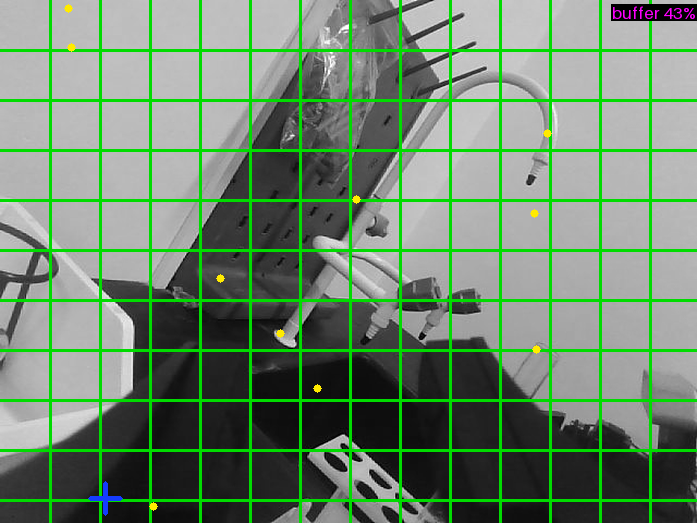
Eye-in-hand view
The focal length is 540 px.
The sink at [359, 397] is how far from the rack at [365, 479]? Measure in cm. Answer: 61.5 centimetres
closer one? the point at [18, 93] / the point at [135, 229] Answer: the point at [18, 93]
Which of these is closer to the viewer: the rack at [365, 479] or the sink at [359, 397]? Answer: the rack
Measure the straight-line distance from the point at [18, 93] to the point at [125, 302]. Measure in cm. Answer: 29.1 centimetres
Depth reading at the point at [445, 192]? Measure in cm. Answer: 145.9 centimetres
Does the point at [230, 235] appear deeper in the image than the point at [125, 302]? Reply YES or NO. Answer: YES
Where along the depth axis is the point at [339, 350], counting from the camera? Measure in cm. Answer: 101.1 centimetres
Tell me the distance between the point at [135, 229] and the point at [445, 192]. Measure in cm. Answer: 94.3 centimetres
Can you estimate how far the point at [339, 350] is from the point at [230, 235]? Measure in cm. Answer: 33.3 centimetres
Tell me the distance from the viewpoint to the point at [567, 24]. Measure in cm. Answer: 134.6 centimetres
